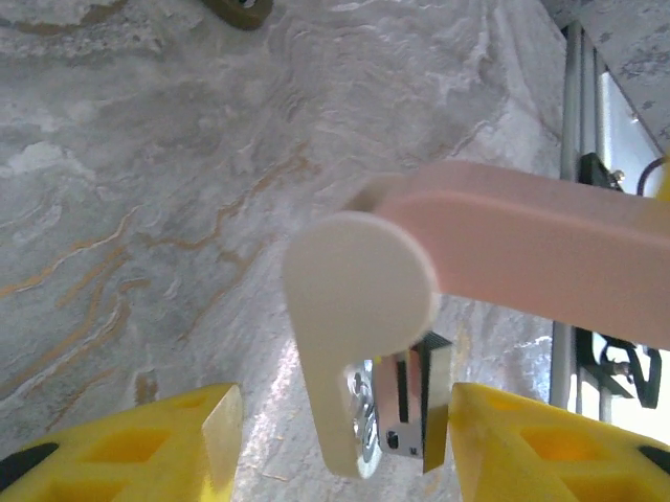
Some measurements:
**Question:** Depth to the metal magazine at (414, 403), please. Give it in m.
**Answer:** Roughly 0.082 metres

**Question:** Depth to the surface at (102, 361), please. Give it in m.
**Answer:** Roughly 0.105 metres

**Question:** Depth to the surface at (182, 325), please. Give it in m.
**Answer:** Roughly 0.120 metres

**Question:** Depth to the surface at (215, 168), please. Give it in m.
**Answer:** Roughly 0.139 metres

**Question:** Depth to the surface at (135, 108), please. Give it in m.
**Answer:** Roughly 0.127 metres

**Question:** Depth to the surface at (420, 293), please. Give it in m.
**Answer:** Roughly 0.061 metres

